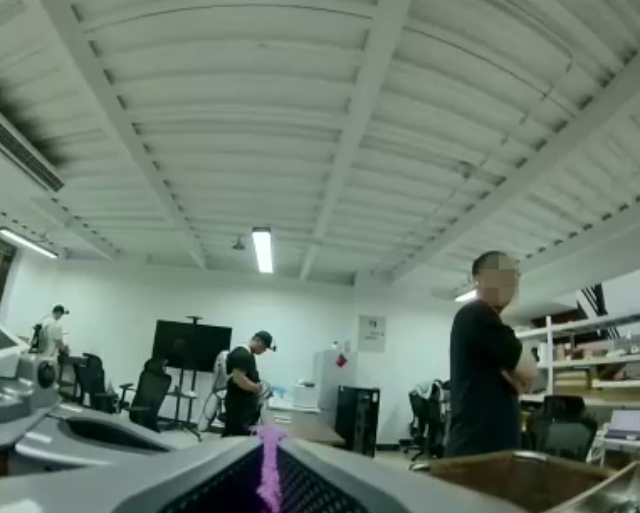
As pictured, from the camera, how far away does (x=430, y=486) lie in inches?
2.42

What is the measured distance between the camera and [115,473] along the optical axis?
4.5 cm

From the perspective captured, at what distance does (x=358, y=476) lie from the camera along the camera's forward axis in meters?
0.07

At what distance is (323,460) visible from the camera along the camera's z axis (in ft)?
0.27

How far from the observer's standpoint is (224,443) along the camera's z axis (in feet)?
0.29

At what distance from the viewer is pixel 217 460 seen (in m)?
0.07
